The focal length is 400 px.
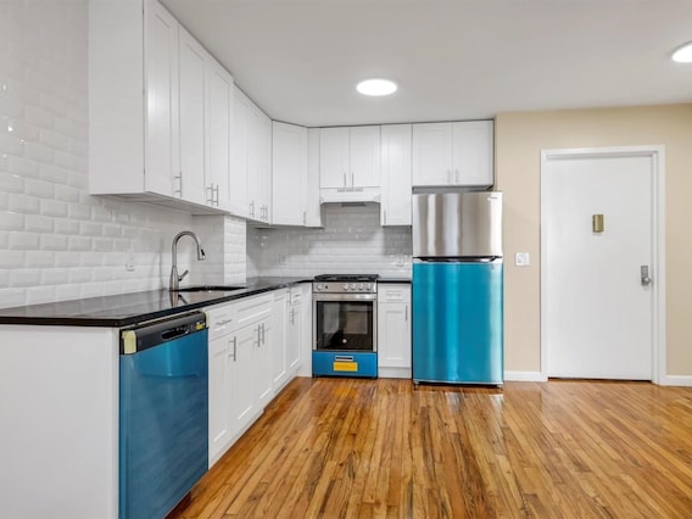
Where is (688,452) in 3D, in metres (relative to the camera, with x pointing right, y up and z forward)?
(1.96, -1.11, 2.27)

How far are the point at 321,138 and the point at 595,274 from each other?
2.91 m

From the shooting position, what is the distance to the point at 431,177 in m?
3.89

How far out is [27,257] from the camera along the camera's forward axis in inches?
69.0

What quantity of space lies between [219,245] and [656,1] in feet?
9.95

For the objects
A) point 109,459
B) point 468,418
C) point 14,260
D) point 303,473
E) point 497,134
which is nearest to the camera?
point 109,459

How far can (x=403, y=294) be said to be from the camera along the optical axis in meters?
3.68

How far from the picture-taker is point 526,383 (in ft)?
11.7

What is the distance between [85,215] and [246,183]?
1370mm

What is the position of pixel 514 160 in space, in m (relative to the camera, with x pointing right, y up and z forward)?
(1.54, 0.91, 3.62)

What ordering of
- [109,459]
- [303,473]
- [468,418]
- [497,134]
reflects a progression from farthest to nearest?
1. [497,134]
2. [468,418]
3. [303,473]
4. [109,459]

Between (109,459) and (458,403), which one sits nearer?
(109,459)

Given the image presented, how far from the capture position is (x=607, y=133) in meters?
3.51

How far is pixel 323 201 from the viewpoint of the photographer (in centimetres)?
407

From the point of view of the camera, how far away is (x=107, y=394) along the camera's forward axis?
137cm

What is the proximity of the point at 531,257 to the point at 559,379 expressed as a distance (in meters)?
1.15

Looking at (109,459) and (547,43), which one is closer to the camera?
(109,459)

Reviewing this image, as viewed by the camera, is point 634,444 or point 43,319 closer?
point 43,319

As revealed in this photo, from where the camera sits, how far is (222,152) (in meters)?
2.80

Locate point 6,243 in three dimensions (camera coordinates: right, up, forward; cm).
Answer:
(-142, 7, 166)

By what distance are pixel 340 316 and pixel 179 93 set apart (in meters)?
2.33

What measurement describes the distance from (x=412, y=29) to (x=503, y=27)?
0.52 m

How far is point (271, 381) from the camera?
116 inches
